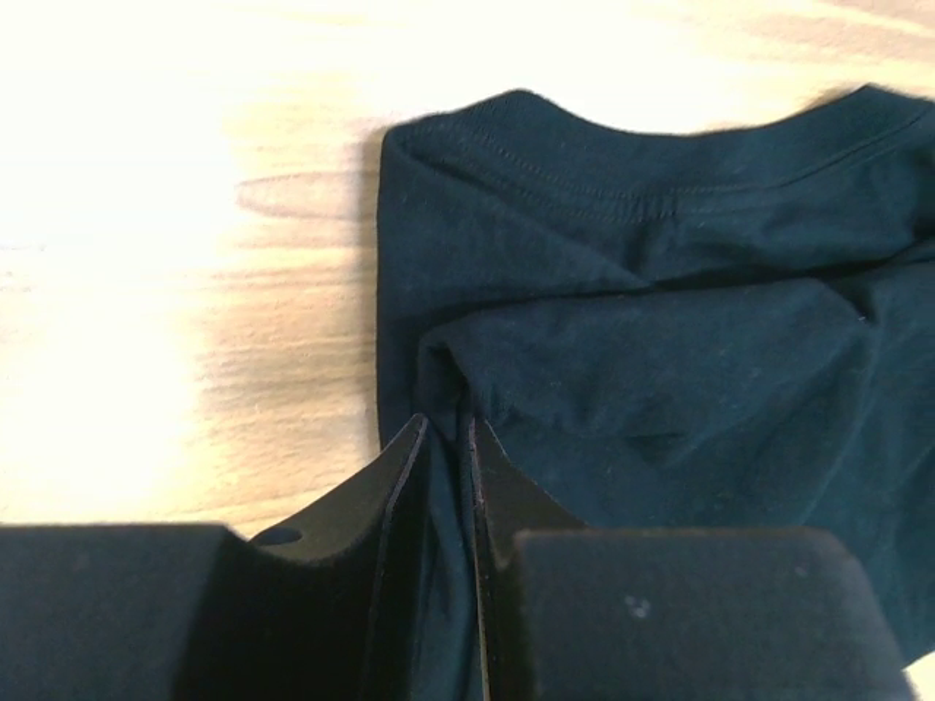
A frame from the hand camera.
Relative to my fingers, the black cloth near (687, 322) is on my right.
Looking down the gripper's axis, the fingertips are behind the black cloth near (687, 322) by 3.9 cm.
